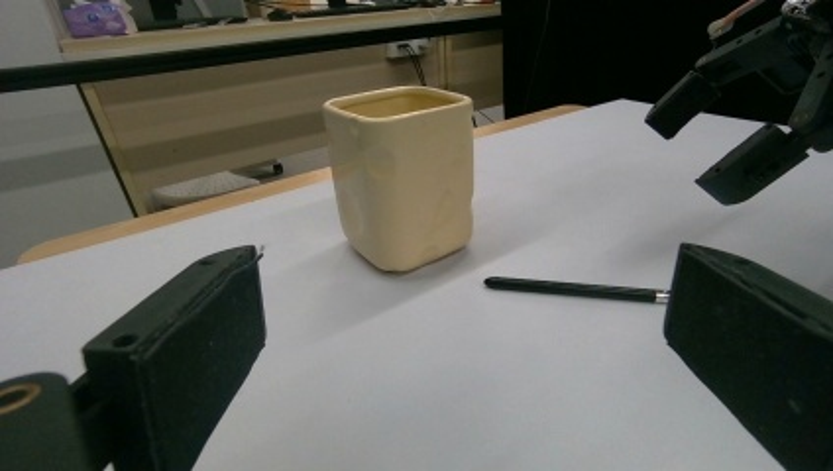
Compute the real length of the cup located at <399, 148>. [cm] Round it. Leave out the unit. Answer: 13
